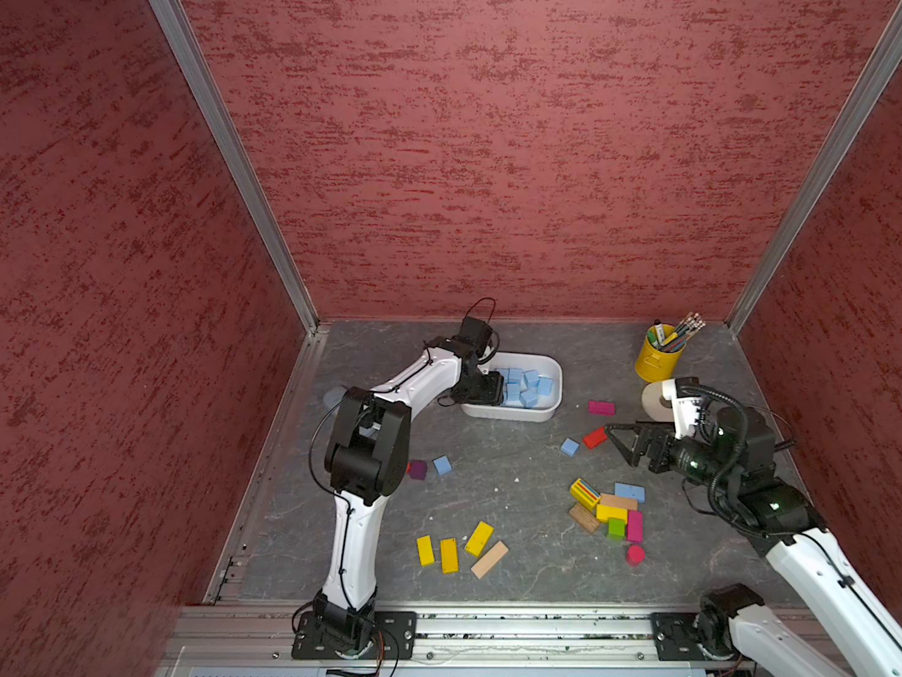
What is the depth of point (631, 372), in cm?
112.8
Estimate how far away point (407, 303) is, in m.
1.210
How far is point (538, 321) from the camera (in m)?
1.273
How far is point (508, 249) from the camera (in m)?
1.067
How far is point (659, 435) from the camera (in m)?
0.641
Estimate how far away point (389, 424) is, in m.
0.561
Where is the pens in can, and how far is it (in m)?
(668, 339), 1.026 m
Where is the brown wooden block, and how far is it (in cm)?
(580, 513), 88.4 cm
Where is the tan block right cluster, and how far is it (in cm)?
(618, 503), 90.3 cm
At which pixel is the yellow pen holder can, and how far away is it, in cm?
(662, 348), 105.0 cm
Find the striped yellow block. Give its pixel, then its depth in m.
(580, 489), 0.902 m
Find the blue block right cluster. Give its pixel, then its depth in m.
(622, 490), 0.923 m
